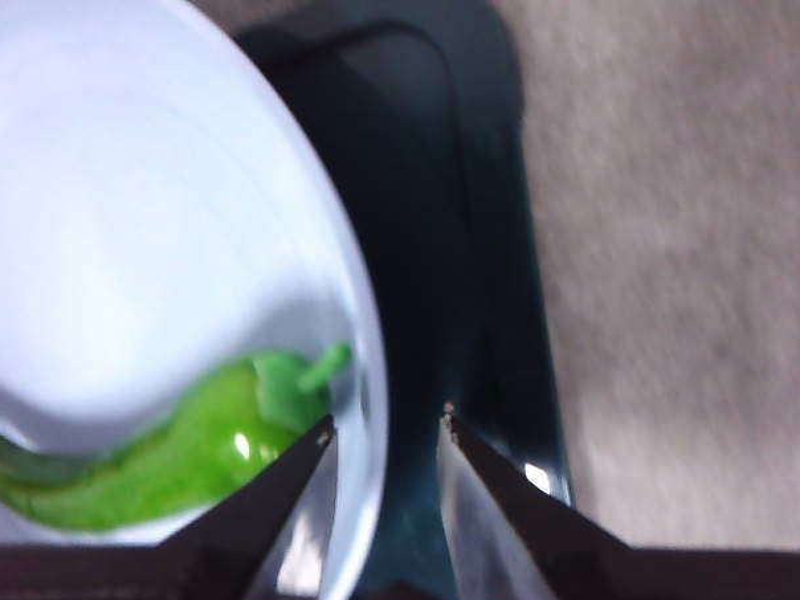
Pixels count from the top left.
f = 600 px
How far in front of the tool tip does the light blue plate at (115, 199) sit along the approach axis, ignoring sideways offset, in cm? 5.4 centimeters
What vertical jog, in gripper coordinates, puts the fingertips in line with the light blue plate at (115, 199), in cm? up 4.2 centimeters
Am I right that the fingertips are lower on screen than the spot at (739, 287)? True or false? true
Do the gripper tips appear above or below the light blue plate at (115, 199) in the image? below
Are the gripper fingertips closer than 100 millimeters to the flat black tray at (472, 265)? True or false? true
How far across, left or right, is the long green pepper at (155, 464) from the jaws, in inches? left 2.2 inches
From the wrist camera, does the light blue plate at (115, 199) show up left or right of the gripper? left
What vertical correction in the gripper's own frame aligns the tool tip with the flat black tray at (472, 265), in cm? up 3.5 centimeters
